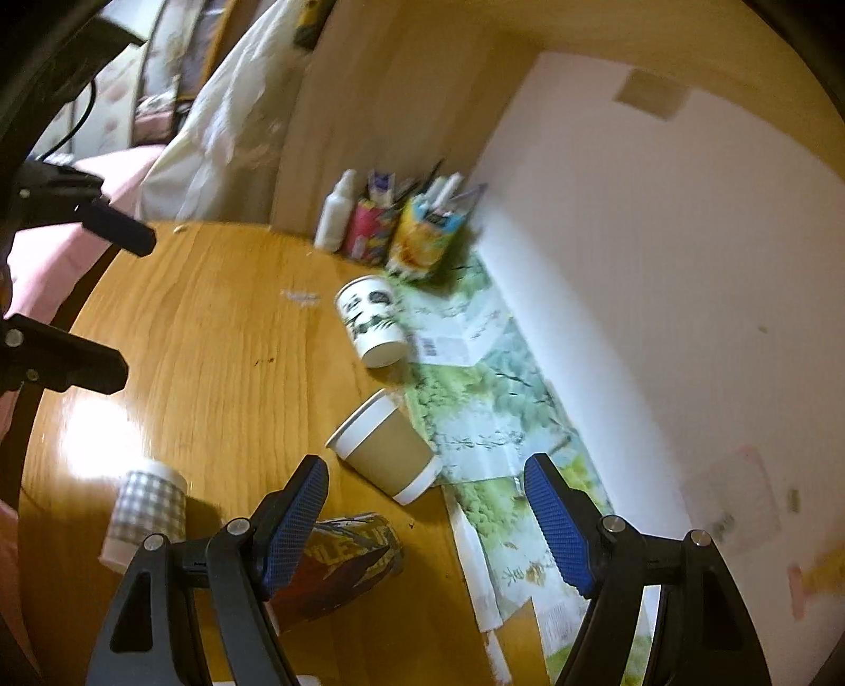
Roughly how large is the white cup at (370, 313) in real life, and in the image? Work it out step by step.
Real size ~ 10.2 cm
Opposite edges: (356, 279), (392, 363)
Size in the image = sqrt((392 - 356)**2 + (363 - 279)**2) = 91 px
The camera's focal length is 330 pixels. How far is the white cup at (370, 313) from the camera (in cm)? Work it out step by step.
Depth = focal length * real size / size in the image = 330 * 10.2 / 91 = 37.0 cm
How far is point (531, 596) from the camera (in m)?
0.255
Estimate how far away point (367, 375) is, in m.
0.356
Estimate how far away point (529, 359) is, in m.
0.337
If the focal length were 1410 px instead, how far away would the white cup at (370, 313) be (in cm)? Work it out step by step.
Depth = focal length * real size / size in the image = 1410 * 10.2 / 91 = 158.0 cm
